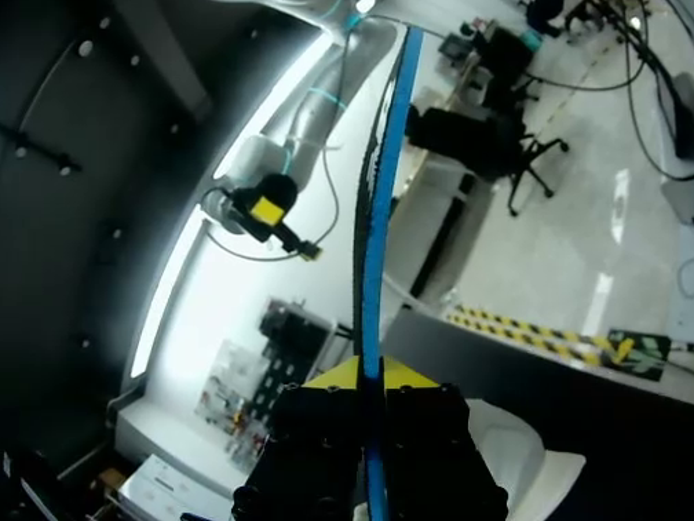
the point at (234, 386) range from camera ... 2.62 m.
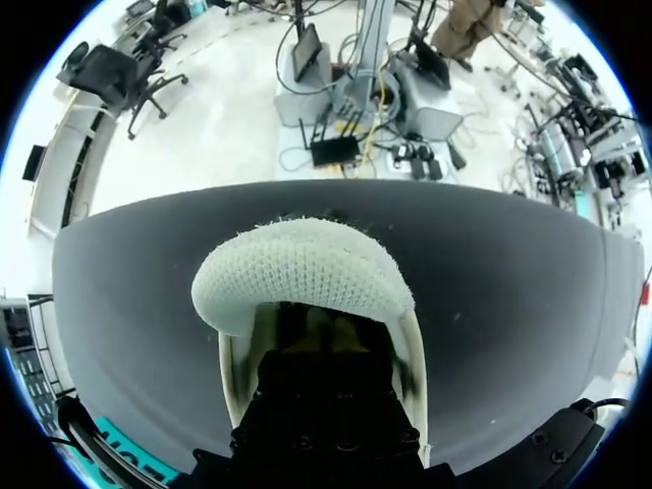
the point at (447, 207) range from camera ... 0.15 m.
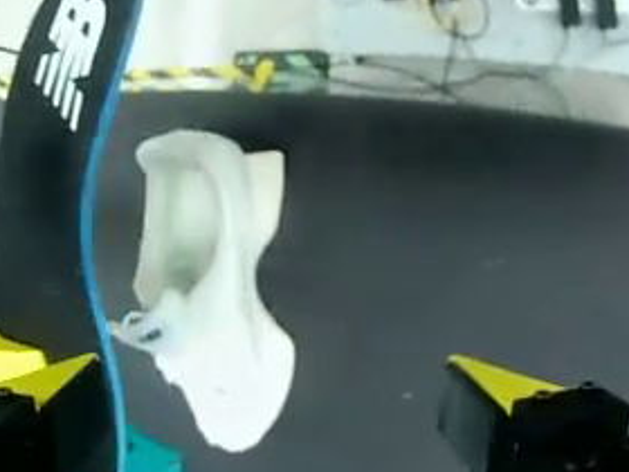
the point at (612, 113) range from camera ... 0.90 m.
